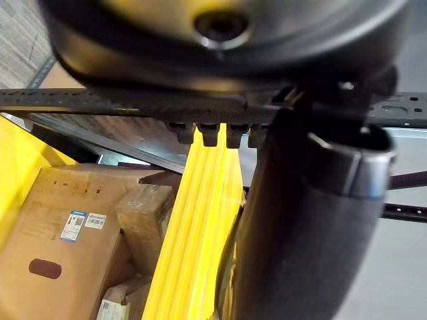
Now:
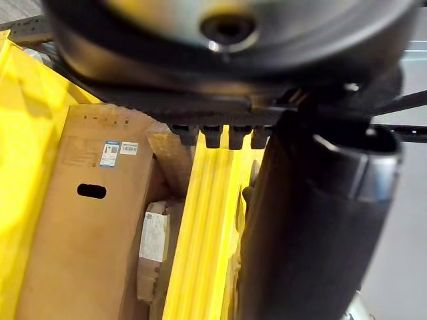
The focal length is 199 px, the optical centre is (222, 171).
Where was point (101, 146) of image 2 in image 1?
[65, 216]
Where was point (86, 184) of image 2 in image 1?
[40, 259]
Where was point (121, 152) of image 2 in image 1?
[86, 224]
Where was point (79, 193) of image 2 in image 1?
[30, 270]
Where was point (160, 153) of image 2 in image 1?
[128, 228]
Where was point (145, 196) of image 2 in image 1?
[104, 279]
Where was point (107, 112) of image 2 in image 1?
[79, 179]
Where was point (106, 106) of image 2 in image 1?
[79, 172]
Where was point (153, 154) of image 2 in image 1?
[121, 229]
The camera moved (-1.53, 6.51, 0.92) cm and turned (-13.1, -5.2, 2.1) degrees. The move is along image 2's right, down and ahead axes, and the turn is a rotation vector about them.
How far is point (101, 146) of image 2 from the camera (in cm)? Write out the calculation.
Same point in image 1: (65, 216)
Lens distortion: small
Without the rotation = (65, 216) rotated by (13.1, 5.2, -2.1) degrees = (97, 173)
Parallax in y = 173 - 146 = 27 px
Pixels from centre = 173 - 171 = 2 px
Depth = (focal length * move down - pixels from centre * move ahead) / parallax = (199 * 6.51 - 2 * 0.92) / 27 = (1295.49 - 1.84) / 27 = 1293.65 / 27 = 47.9 cm
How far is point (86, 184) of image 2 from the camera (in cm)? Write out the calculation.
Same point in image 1: (40, 259)
Lens distortion: small
Without the rotation = (40, 259) rotated by (13.1, 5.2, -2.1) degrees = (84, 210)
Parallax in y = 210 - 184 = 26 px
Pixels from centre = 210 - 171 = 39 px
Depth = (focal length * move down - pixels from centre * move ahead) / parallax = (199 * 6.51 - 39 * 0.92) / 26 = (1295.49 - 35.88) / 26 = 1259.61 / 26 = 48.4 cm
